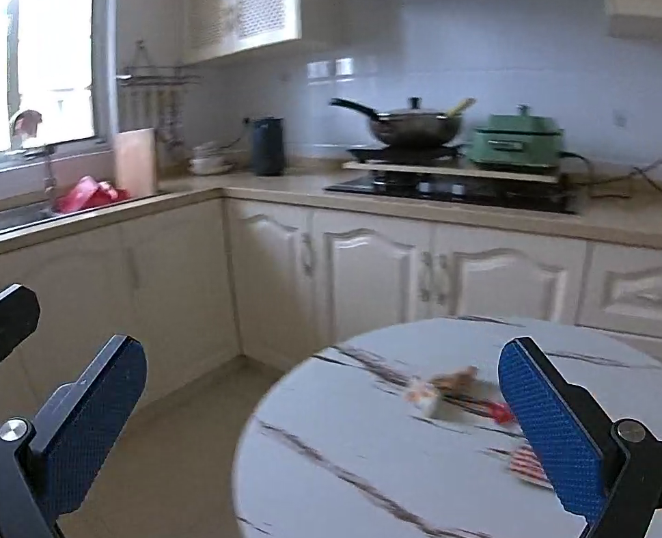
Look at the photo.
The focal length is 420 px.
Q: What's the z-distance of the spot at pixel (x=619, y=184) from the camera (metres)?
A: 1.24 meters.
Q: What's the z-distance of the spot at pixel (x=286, y=135) from the camera (metres)?
A: 2.07 meters.
Q: What's the z-distance of the spot at pixel (x=263, y=148) from the camera (metres)?
A: 1.75 meters.
Q: What's the z-distance of the spot at pixel (x=289, y=105) from the camera (metres)?
A: 2.01 meters.
Q: What's the z-distance of the spot at pixel (x=109, y=33) from the camera (metres)?
A: 1.60 meters.
Q: What's the z-distance of the spot at pixel (x=498, y=450) from the camera (metres)?
A: 0.41 meters.
Q: From this vantage point, how far off is the spot at pixel (x=139, y=297) (metres)?
A: 1.37 meters.
Q: Give the 3D distance separating the spot at pixel (x=286, y=135) and the spot at pixel (x=498, y=450). Answer in metres.
A: 1.92 meters.
